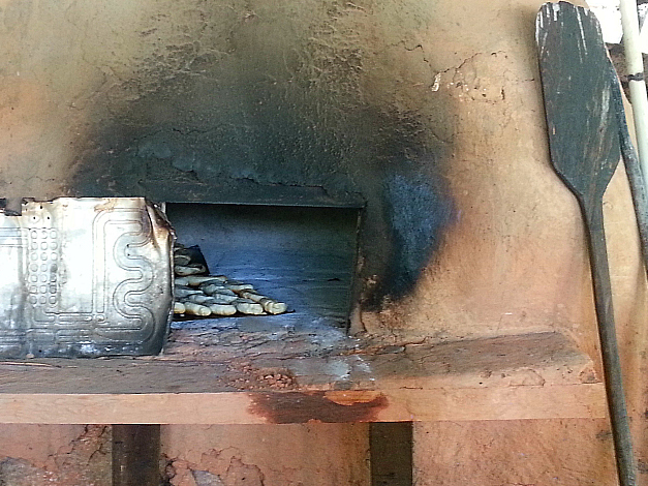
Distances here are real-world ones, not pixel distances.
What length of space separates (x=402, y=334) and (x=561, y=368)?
31cm

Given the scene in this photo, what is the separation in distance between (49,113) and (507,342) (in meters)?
0.99

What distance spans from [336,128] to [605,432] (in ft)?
2.78

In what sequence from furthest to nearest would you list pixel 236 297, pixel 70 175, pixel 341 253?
pixel 341 253 > pixel 236 297 > pixel 70 175

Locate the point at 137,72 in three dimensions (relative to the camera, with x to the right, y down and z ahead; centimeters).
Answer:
(-37, -34, 114)

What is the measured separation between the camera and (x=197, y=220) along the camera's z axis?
184cm

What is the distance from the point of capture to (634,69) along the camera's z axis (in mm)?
1232

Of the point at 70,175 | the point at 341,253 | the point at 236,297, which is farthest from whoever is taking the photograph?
the point at 341,253

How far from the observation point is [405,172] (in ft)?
3.77

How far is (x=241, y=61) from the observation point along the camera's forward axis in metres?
1.16

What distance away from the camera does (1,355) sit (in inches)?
41.5

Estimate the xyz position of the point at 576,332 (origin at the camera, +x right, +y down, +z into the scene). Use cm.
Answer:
(51, 18, 114)

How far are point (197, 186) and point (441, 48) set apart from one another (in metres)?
0.57

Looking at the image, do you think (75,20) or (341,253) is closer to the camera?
(75,20)

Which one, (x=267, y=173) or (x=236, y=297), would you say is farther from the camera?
(x=236, y=297)

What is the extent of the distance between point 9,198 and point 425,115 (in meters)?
0.83

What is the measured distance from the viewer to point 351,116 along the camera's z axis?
1158 mm

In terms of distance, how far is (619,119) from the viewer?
1173 millimetres

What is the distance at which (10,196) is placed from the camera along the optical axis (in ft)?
3.60

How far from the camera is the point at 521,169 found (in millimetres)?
1139

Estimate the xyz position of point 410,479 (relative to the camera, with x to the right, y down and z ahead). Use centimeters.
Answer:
(18, 50, 120)

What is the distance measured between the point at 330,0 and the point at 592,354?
2.96 feet

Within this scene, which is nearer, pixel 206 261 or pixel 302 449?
pixel 302 449
